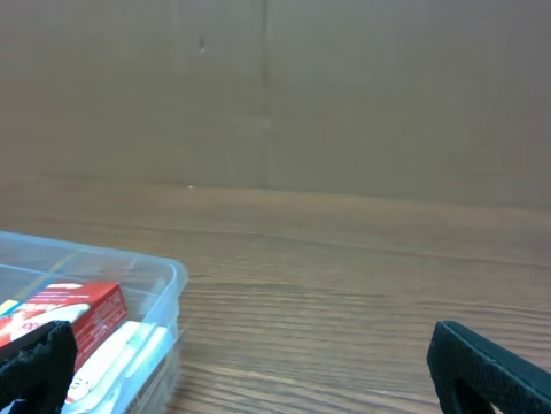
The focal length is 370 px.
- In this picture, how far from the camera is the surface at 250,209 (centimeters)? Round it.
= 57
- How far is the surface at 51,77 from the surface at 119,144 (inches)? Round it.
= 6
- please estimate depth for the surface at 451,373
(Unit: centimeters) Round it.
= 9
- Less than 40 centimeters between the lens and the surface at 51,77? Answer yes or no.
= no
